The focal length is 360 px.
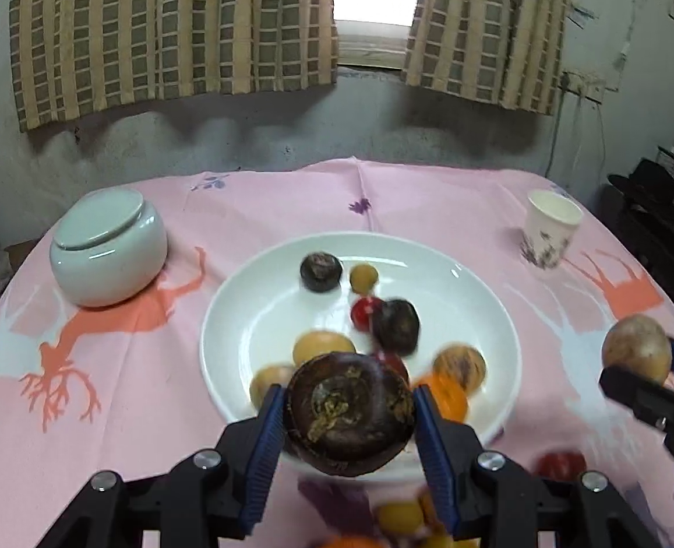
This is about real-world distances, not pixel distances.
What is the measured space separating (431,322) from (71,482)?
333 mm

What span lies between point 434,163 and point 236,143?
1.916ft

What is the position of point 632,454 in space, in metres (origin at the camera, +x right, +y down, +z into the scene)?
(0.257, 0.150, 0.200)

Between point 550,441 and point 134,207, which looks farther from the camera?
point 134,207

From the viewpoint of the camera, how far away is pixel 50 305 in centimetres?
30.7

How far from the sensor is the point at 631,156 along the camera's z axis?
1006 mm

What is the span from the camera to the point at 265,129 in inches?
35.98

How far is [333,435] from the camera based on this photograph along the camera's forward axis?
0.095 m

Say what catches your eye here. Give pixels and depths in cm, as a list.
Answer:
- wide white ceramic plate [255,316]: 30.8 cm

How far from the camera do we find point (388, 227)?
425mm

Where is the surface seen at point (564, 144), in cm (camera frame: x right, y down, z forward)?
(76.0, -45.5, 98.0)

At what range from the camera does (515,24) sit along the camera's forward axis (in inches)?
24.71

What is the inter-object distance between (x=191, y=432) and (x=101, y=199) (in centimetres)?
25.7

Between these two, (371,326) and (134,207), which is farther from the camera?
(134,207)

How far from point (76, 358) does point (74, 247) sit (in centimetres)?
10.4

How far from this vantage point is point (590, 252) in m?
0.422

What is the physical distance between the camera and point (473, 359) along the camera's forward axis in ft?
0.782

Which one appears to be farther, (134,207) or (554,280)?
(554,280)
